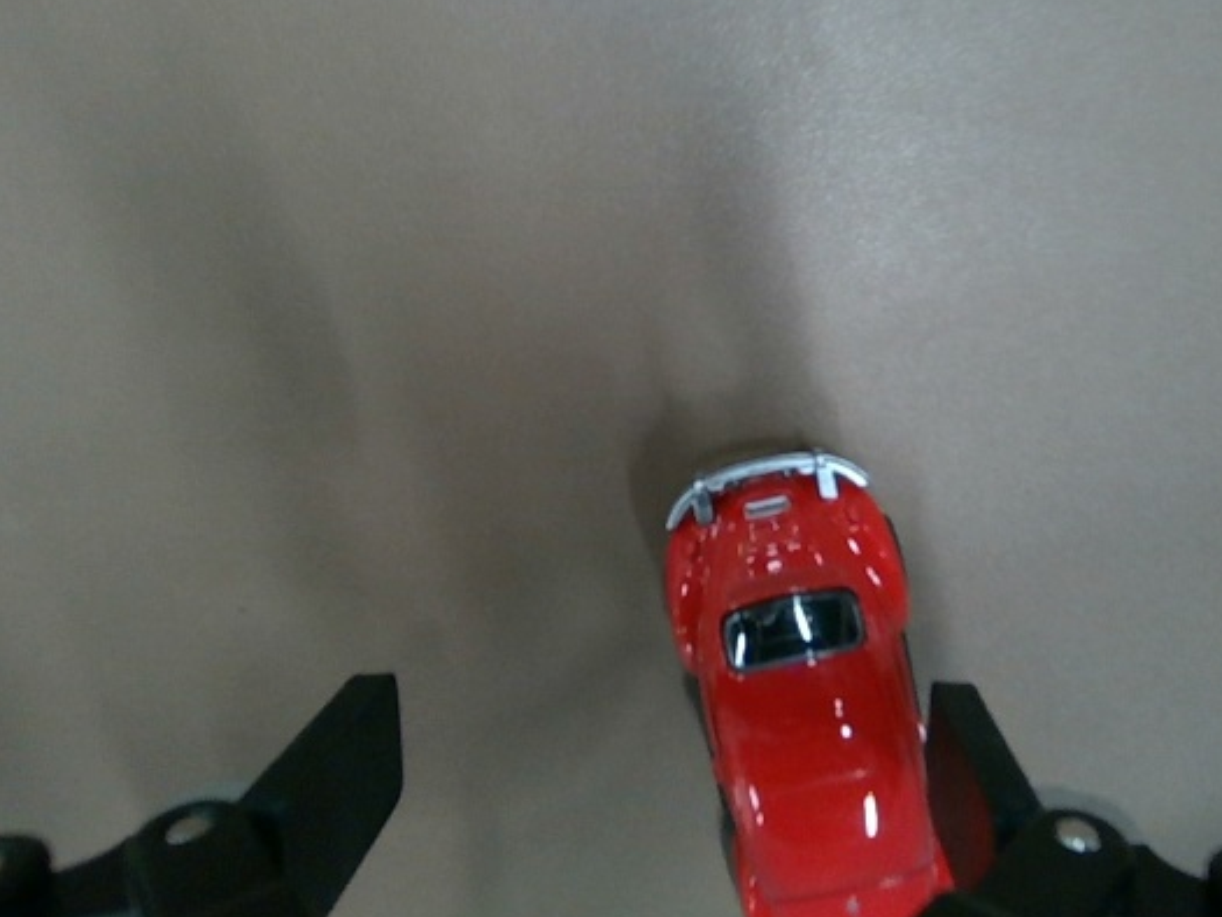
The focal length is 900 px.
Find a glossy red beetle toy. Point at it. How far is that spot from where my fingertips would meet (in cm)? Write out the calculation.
Where the fingertips would meet: at (672, 703), depth ≈ 16.4 cm
Glossy red beetle toy: at (785, 583), depth ≈ 15.2 cm
Forward = object depth − fingertip depth = 15.2 − 16.4 = -1.2 cm
Right of the fingertips ≈ 2.0 cm
Down from the fingertips ≈ -2.5 cm
Distance = √(forward² + right² + down²) = √((-1.2)² + 2.0² + (-2.5)²) = 3.4 cm
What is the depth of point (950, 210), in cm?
17.0
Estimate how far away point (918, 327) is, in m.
0.174
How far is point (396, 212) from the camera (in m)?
0.168
